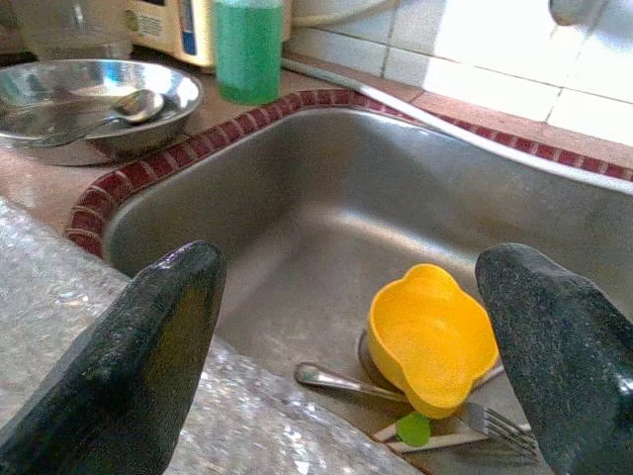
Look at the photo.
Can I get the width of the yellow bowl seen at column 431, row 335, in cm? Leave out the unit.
10.3
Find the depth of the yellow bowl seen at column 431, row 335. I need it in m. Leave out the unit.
0.343
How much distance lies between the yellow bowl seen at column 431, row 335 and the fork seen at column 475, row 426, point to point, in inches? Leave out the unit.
3.0
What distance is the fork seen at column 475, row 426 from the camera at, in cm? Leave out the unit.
30.5
